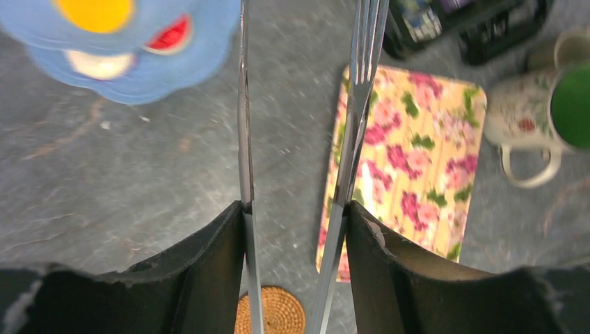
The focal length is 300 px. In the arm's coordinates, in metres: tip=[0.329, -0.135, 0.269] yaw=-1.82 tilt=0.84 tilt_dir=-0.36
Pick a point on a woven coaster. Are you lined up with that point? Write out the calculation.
Woven coaster: pixel (281, 305)
Spot straight below the gripper: (273, 172)
Error right in the image: about 0.009 m
Error up in the image: about -0.186 m
Image right, in the arm's axes = (cos(yaw), sin(yaw)) = (cos(-1.82), sin(-1.82)) = (-0.247, -0.969)
Image up, in the arm's axes = (-sin(yaw), cos(yaw)) = (0.969, -0.247)
Move = error right * image right + error up * image up = 0.009 * (-0.247, -0.969) + (-0.186) * (0.969, -0.247) = (-0.182, 0.037) m
Target = tip + move = (0.329, -0.135) + (-0.182, 0.037) = (0.147, -0.098) m
Length of the move = sqrt((-0.182)^2 + 0.037^2) = 0.186 m
Lined up (within 0.02 m)? 0.186 >= 0.02, so no
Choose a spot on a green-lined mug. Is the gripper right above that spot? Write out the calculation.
Green-lined mug: pixel (537, 116)
Spot straight below the gripper: (273, 172)
Error right in the image: about 0.306 m
Error up in the image: about 0.068 m
Image right, in the arm's axes = (cos(yaw), sin(yaw)) = (cos(-1.82), sin(-1.82)) = (-0.247, -0.969)
Image up, in the arm's axes = (-sin(yaw), cos(yaw)) = (0.969, -0.247)
Move = error right * image right + error up * image up = 0.306 * (-0.247, -0.969) + 0.068 * (0.969, -0.247) = (-0.010, -0.313) m
Target = tip + move = (0.329, -0.135) + (-0.010, -0.313) = (0.319, -0.448) m
Length of the move = sqrt((-0.010)^2 + (-0.313)^2) = 0.313 m
Lined up (within 0.02 m)? 0.313 >= 0.02, so no
